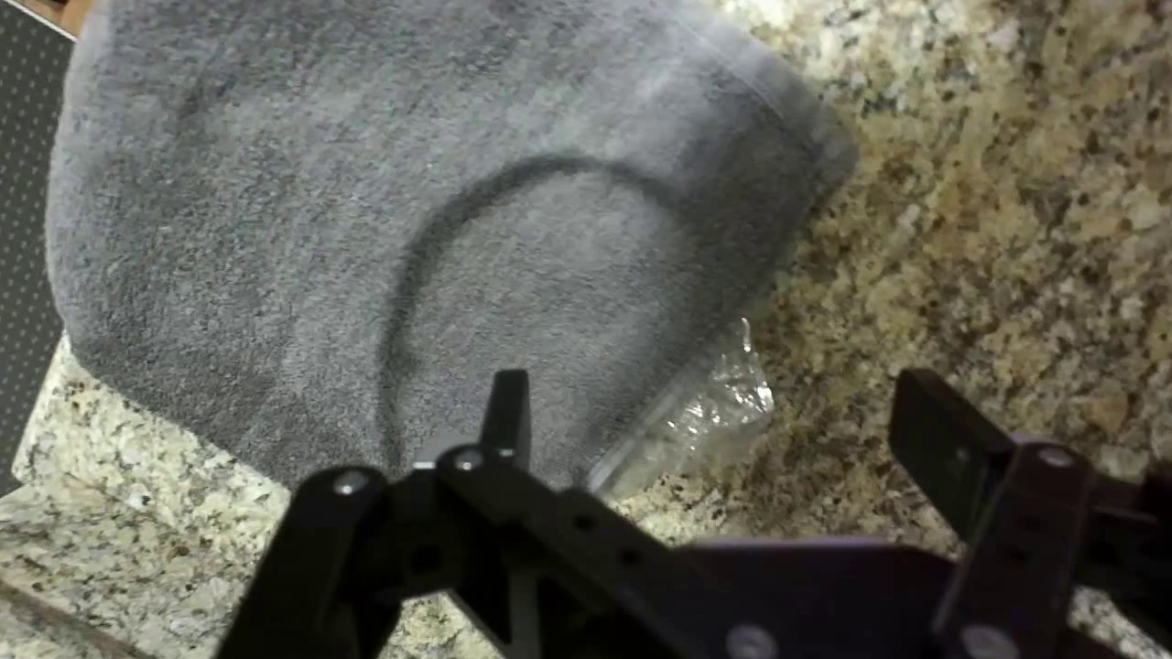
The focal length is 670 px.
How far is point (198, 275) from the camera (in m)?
0.32
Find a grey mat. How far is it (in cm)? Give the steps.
Location: (276, 230)
Edge pixels: (46, 249), (788, 249)
Size in the image = 788 − 46 = 742 px
Actual size ≈ 34.7 cm
Depth = focal length × actual size / size in the image = 670 × 34.7 / 742 = 31.3 cm
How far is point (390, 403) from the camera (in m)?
0.33
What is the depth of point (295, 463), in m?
0.35
